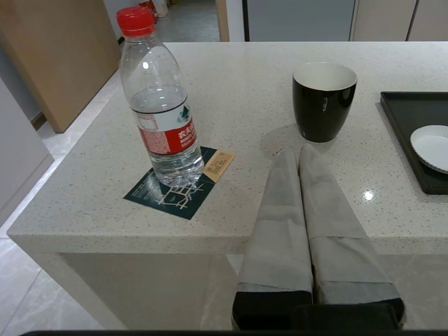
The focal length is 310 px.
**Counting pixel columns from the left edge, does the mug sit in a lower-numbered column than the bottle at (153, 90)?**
No.

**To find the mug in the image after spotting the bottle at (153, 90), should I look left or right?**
Right.

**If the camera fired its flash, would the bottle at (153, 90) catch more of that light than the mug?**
Yes.

